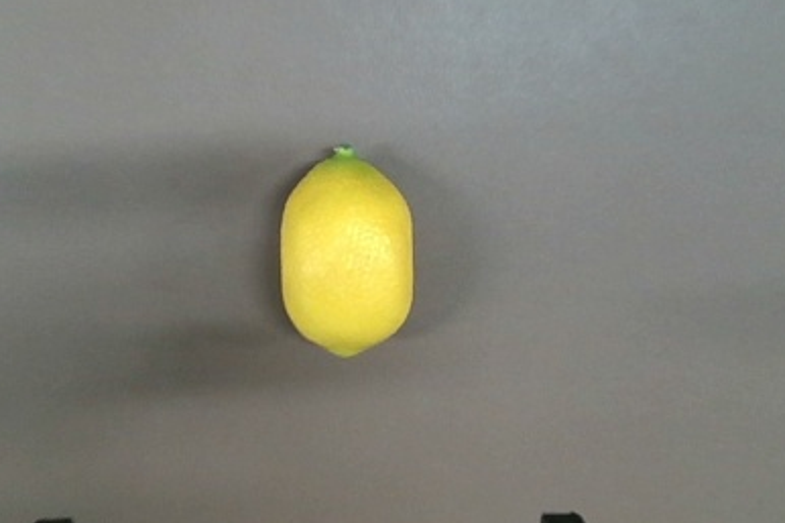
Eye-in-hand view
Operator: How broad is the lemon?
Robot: about 5.8 centimetres
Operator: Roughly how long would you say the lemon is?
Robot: about 9.5 centimetres
